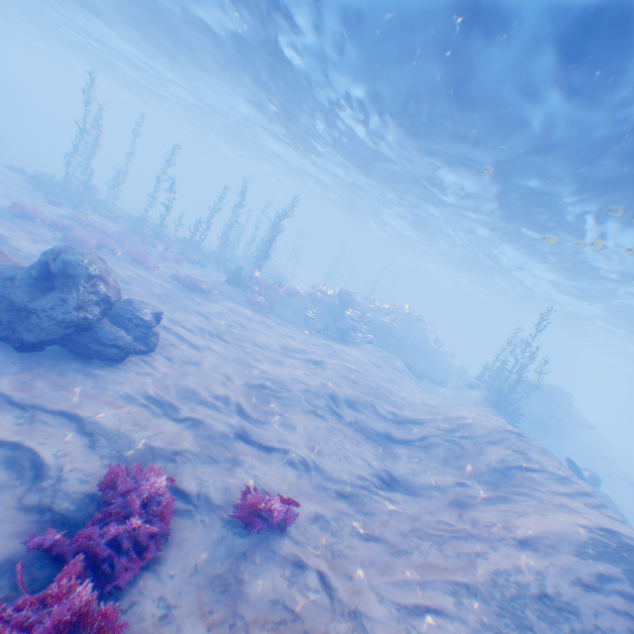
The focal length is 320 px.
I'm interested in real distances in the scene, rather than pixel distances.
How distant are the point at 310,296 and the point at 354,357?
28.1ft

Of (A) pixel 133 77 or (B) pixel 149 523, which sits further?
(A) pixel 133 77

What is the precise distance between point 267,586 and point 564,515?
20.3ft

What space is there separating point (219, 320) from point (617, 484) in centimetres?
3128

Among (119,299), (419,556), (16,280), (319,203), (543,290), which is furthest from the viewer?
(319,203)

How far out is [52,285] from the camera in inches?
328

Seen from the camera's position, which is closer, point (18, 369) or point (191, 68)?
point (18, 369)

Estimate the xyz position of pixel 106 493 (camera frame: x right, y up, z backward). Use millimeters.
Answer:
(-3481, -2924, -5242)

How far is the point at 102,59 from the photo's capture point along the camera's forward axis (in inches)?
1371

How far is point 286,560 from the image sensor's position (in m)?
5.30

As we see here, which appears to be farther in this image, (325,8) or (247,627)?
(325,8)

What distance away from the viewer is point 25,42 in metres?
49.7

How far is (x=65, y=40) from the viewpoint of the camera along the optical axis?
34.7m

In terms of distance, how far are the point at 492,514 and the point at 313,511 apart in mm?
4086

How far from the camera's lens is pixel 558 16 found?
24.4 feet

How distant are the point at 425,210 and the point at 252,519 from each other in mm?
27434

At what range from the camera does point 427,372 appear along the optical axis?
2994 centimetres

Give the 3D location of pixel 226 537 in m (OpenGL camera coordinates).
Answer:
(-1.57, -3.83, -5.51)

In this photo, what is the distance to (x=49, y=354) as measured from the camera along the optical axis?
7.94m

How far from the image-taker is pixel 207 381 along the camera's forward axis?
1002 centimetres

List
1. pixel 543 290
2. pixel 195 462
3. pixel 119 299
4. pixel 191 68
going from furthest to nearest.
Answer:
1. pixel 543 290
2. pixel 191 68
3. pixel 119 299
4. pixel 195 462

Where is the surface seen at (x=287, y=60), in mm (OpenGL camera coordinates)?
(-1422, 12458, -15422)

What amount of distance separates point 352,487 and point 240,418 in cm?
346
